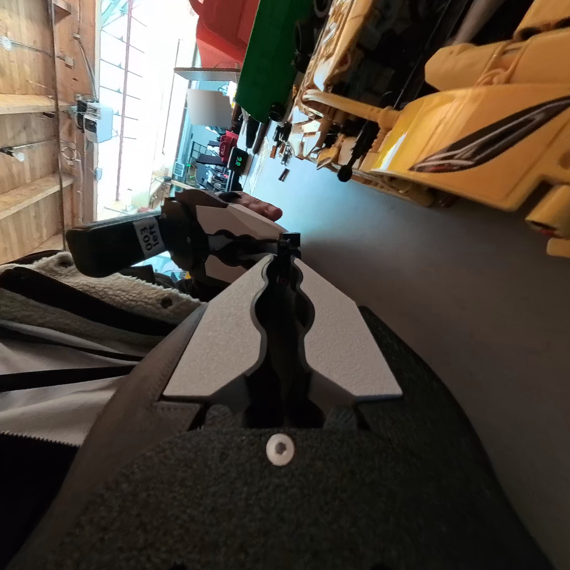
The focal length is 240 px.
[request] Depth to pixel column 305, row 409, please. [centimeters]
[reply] 16.3 centimeters
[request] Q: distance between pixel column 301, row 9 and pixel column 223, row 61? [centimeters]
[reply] 71.5 centimeters
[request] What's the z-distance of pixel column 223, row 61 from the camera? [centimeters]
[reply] 95.2 centimeters
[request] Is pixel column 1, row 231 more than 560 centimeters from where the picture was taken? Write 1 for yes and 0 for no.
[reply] 0
